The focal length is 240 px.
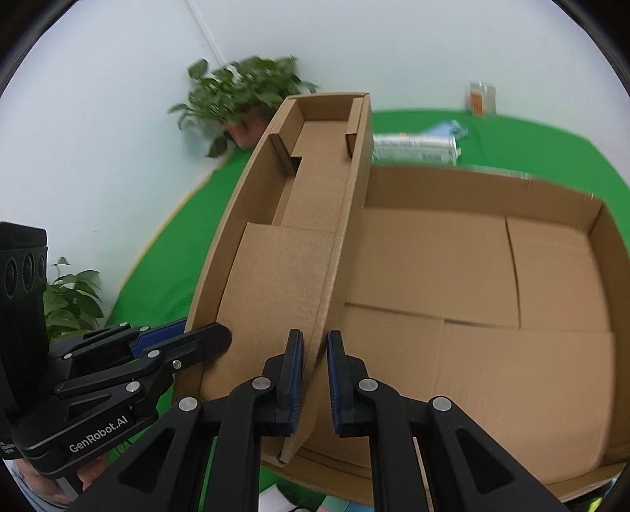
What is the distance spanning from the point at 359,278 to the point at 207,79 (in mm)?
735

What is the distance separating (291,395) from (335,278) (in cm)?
7.3

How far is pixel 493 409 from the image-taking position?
173mm

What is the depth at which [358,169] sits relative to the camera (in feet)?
0.533

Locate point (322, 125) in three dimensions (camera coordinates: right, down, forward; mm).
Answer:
(6, -150, 213)

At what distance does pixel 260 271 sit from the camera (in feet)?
0.557

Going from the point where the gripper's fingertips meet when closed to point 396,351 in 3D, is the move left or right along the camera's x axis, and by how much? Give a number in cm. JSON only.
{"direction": "right", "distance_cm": 8.6}

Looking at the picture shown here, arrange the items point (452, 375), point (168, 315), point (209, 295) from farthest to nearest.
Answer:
point (168, 315), point (452, 375), point (209, 295)

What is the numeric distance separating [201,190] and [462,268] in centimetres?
74.7

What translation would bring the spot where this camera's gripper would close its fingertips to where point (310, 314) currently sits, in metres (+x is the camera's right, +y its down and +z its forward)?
(-0.005, -0.012, 0.022)

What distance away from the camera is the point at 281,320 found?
0.155 metres

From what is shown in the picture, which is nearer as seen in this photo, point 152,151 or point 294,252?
point 294,252

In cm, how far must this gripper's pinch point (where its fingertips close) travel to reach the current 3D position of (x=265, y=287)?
5.8

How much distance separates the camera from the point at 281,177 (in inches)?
8.27

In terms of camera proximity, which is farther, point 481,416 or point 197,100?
point 197,100

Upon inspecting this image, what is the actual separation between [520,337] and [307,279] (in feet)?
0.828

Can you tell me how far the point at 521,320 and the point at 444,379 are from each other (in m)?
0.122

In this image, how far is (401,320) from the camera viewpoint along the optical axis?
10.53 inches

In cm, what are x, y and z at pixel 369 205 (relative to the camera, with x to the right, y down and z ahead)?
(8.4, -11.1, 37.7)

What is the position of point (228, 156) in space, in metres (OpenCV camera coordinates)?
(-0.322, -0.429, 0.776)

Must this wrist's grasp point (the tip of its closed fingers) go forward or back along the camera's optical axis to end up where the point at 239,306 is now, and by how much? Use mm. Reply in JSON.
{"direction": "forward", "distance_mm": 36}

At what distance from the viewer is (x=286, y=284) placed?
0.163m

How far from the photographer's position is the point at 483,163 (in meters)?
0.377

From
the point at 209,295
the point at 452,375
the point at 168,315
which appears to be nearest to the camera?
the point at 209,295

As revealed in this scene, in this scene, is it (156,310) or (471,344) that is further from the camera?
(156,310)

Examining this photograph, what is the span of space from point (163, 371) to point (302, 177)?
0.591ft

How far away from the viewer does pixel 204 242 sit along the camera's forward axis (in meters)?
0.508
